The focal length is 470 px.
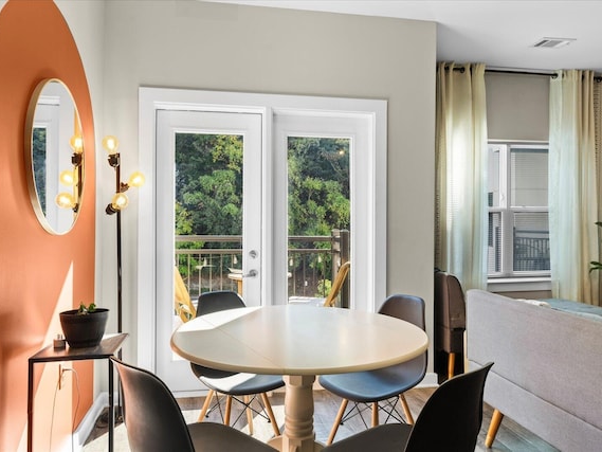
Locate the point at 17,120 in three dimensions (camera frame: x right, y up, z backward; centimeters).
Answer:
(-107, 40, -176)

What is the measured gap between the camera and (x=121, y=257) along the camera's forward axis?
296cm

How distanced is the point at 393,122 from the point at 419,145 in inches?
10.6

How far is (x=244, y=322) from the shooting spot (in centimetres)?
200

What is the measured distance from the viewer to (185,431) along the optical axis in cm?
125

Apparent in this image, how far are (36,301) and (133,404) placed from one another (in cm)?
89

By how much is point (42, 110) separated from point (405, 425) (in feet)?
6.29

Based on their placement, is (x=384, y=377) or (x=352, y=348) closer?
(x=352, y=348)

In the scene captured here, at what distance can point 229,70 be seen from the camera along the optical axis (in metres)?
3.26

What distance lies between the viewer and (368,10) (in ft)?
11.0

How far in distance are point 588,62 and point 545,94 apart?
449 millimetres

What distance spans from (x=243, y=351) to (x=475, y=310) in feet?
5.29

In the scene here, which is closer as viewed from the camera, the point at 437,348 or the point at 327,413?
the point at 327,413

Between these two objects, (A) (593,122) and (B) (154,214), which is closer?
(B) (154,214)

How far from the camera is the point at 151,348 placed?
3162 mm

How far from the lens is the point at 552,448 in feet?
8.28

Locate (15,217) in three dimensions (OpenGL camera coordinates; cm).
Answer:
(-106, 3, -173)

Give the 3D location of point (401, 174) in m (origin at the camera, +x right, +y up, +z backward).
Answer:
(0.75, 0.39, -3.52)

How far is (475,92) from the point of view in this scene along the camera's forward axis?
175 inches

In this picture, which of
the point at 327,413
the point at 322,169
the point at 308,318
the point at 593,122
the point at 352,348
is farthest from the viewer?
the point at 593,122

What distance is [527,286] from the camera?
15.7 feet

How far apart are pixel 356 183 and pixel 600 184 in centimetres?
287

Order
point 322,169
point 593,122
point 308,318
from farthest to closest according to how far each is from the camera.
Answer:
point 593,122 > point 322,169 > point 308,318
